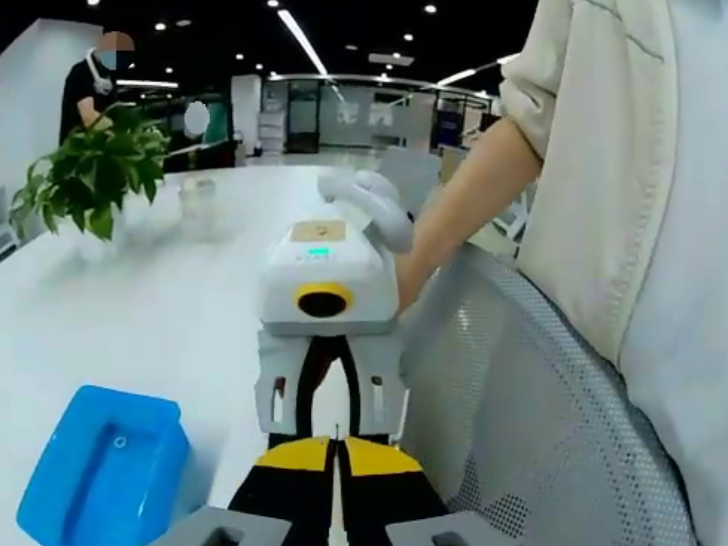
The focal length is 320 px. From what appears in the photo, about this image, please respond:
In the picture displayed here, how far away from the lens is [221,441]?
0.772 ft

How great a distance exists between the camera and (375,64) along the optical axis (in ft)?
15.092

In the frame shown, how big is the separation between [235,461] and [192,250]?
49.4 cm

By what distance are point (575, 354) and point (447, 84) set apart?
6.063 m

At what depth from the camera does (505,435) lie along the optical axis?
0.687 feet

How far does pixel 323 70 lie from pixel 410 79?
5.153 ft

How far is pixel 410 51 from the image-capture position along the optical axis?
13.295ft

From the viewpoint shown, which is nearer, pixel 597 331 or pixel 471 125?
pixel 597 331

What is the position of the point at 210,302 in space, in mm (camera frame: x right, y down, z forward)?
(-229, 43, 428)

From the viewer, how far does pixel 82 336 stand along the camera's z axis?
313 millimetres

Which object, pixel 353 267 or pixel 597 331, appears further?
pixel 597 331

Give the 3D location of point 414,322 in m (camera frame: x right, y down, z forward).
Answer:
(0.058, 0.055, 0.349)

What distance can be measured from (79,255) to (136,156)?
32.4cm

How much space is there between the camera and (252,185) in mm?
1137

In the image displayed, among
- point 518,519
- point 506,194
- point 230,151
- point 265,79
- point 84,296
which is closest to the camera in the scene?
point 518,519

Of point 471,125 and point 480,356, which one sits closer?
point 480,356

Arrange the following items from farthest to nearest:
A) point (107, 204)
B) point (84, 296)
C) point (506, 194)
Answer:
point (107, 204), point (84, 296), point (506, 194)

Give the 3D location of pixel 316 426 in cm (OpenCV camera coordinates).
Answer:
(-4.3, 14.4, 26.7)

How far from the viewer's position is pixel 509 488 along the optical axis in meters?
0.180

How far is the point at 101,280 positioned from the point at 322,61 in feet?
17.718

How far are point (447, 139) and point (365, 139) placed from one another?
1.415 metres

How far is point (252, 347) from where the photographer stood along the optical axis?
0.356 meters

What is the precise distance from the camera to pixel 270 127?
16.458 ft
